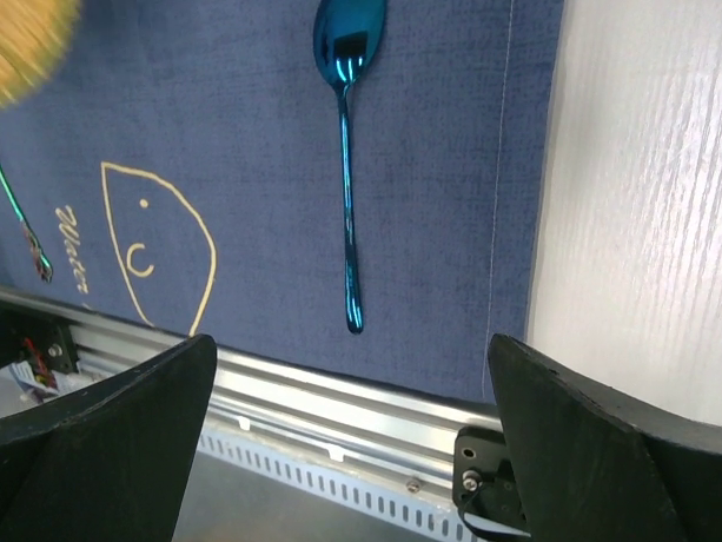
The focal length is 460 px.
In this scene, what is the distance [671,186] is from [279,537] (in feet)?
1.467

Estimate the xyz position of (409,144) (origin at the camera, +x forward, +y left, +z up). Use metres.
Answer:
(0.246, -0.026, 0.067)

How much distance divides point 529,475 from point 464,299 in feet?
0.513

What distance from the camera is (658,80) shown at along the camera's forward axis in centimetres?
19.3

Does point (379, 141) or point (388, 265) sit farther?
point (388, 265)

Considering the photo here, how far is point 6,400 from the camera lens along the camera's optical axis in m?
0.609

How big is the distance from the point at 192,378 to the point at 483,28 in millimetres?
193

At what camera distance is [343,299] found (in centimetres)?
30.5

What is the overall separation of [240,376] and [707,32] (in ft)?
1.193

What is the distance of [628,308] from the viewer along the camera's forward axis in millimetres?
233

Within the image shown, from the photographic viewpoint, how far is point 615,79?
0.199 meters

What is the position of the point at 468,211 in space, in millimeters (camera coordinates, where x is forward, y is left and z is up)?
(244, -57, 31)

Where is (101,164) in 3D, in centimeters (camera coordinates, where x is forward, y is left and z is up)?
(35.8, 20.2, 8.3)

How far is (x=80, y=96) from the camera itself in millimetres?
340

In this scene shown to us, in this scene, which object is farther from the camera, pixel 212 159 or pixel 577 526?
pixel 212 159

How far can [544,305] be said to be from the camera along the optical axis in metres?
0.251

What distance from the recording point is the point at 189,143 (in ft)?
1.021

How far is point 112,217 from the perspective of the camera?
0.377m

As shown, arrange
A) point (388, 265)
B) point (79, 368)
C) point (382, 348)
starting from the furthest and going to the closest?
1. point (79, 368)
2. point (382, 348)
3. point (388, 265)

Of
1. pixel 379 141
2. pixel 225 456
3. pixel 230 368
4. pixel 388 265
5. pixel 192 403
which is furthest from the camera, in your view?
pixel 225 456

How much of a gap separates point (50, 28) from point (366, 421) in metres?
0.307

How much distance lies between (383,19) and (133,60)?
18.2cm
